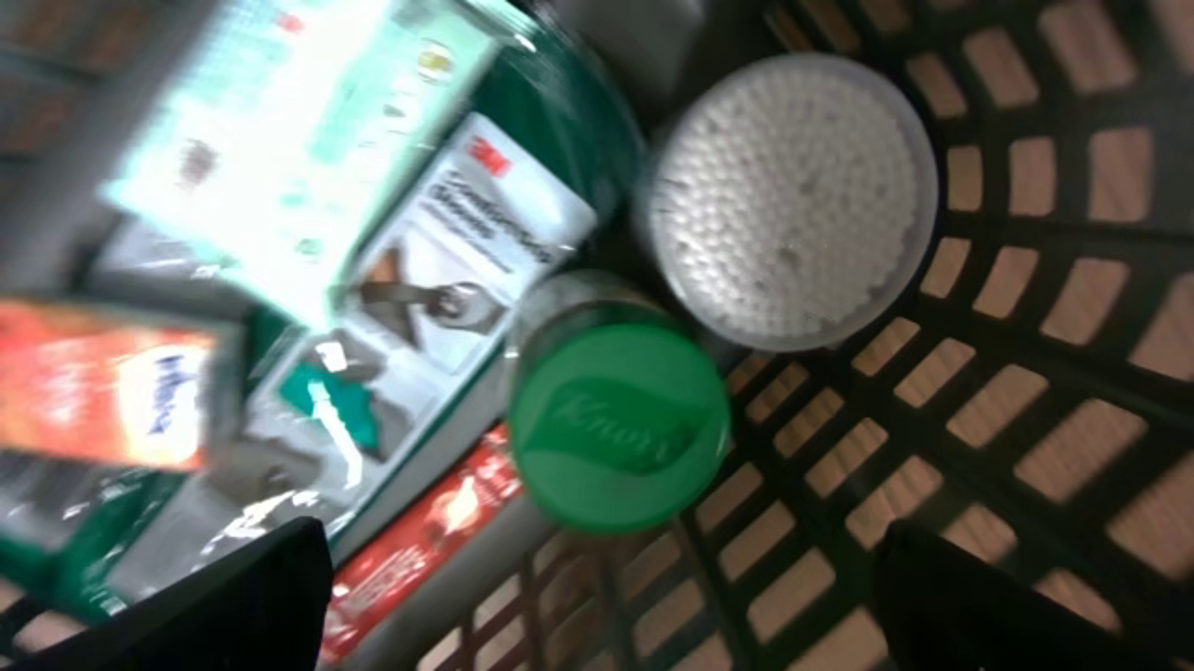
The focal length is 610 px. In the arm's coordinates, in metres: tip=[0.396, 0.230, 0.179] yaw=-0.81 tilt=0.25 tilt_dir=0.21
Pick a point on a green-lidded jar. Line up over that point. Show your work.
Green-lidded jar: pixel (618, 427)
Going straight down, the gripper lands at: (562, 395)
Gap right in the image ≈ 0.016 m
Gap up in the image ≈ -0.010 m
Image right, in the arm's axes = (cos(yaw), sin(yaw)) = (cos(-0.81), sin(-0.81)) = (0.689, -0.724)
Image up, in the arm's axes = (-sin(yaw), cos(yaw)) = (0.724, 0.689)
Move = gap right · image right + gap up · image up = 0.016 · (0.689, -0.724) + (-0.010) · (0.724, 0.689) = (0.004, -0.018) m
Target = tip + move = (0.396, 0.230) + (0.004, -0.018) = (0.400, 0.212) m
Distance to move = √(0.004² + (-0.018)²) = 0.018 m
Lined up already (within 0.02 m)? 0.018 < 0.02, so yes
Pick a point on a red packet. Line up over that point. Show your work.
Red packet: pixel (420, 541)
Going straight down, the gripper lands at: (562, 395)
Gap right in the image ≈ -0.055 m
Gap up in the image ≈ -0.091 m
Image right, in the arm's axes = (cos(yaw), sin(yaw)) = (cos(-0.81), sin(-0.81)) = (0.689, -0.724)
Image up, in the arm's axes = (-sin(yaw), cos(yaw)) = (0.724, 0.689)
Move = gap right · image right + gap up · image up = -0.055 · (0.689, -0.724) + (-0.091) · (0.724, 0.689) = (-0.104, -0.023) m
Target = tip + move = (0.396, 0.230) + (-0.104, -0.023) = (0.292, 0.207) m
Distance to move = √((-0.104)² + (-0.023)²) = 0.107 m
Lined up already (within 0.02 m)? 0.107 ≥ 0.02, so no
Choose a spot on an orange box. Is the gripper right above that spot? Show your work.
Orange box: pixel (112, 381)
Going straight down, the gripper lands at: (562, 395)
Gap right in the image ≈ -0.143 m
Gap up in the image ≈ -0.006 m (as if seen from straight overhead; perspective puts the point's pixel above the landing spot)
Image right, in the arm's axes = (cos(yaw), sin(yaw)) = (cos(-0.81), sin(-0.81)) = (0.689, -0.724)
Image up, in the arm's axes = (-sin(yaw), cos(yaw)) = (0.724, 0.689)
Move = gap right · image right + gap up · image up = -0.143 · (0.689, -0.724) + (-0.006) · (0.724, 0.689) = (-0.103, 0.099) m
Target = tip + move = (0.396, 0.230) + (-0.103, 0.099) = (0.293, 0.329) m
Distance to move = √((-0.103)² + 0.099²) = 0.143 m
Lined up (within 0.02 m)? 0.143 ≥ 0.02, so no
